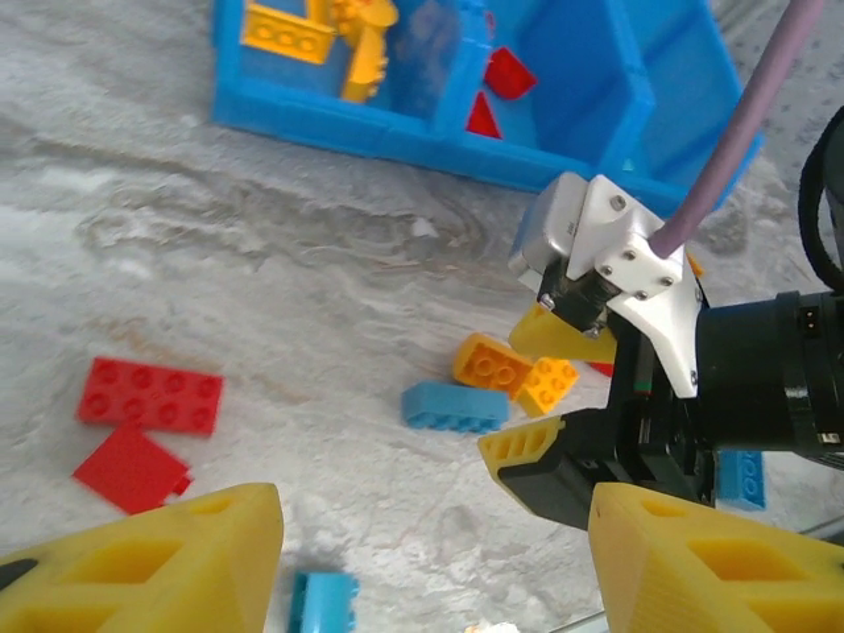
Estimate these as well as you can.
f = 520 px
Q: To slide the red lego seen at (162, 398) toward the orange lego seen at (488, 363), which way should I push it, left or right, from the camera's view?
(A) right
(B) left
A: A
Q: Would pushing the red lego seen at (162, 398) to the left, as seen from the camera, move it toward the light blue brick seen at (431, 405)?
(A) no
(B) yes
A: A
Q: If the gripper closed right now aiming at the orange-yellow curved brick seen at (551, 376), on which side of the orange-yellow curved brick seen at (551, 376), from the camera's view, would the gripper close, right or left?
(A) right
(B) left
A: B
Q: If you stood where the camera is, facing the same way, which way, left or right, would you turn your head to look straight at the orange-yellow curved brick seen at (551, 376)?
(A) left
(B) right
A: B
